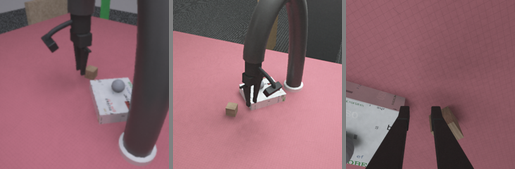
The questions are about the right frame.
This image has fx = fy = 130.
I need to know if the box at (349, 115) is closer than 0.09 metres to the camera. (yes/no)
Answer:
No.
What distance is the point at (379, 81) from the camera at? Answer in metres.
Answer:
Somewhere near 0.193 metres.
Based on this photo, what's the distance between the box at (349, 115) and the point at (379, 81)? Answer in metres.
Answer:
Roughly 0.063 metres.
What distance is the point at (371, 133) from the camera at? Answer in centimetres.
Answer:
It's 18.7 centimetres away.
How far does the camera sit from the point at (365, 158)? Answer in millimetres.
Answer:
I'd say 211 millimetres.
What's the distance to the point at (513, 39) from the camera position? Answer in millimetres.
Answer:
Estimated at 184 millimetres.
